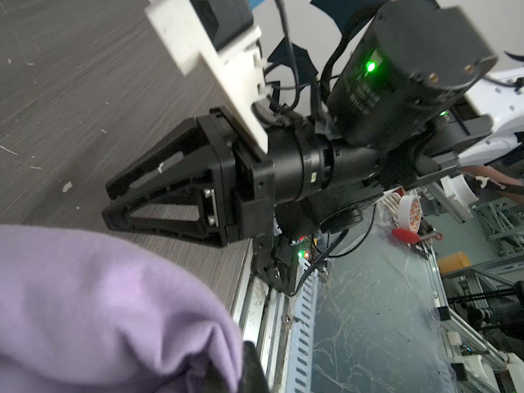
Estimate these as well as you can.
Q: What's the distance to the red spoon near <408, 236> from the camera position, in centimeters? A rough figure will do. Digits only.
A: 65
